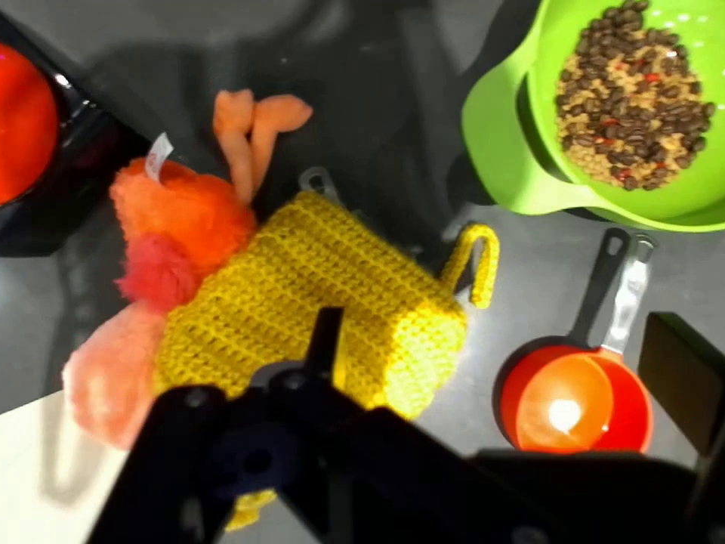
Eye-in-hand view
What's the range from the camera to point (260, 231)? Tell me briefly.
Depth: 324 mm.
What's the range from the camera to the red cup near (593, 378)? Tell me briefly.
Depth: 391 mm.
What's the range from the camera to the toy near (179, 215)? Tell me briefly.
Depth: 329 mm.
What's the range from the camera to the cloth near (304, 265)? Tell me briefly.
Depth: 305 mm.
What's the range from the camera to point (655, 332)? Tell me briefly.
Depth: 150 mm.
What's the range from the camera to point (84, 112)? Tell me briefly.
Depth: 311 mm.
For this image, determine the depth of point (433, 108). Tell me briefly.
390 mm or so.
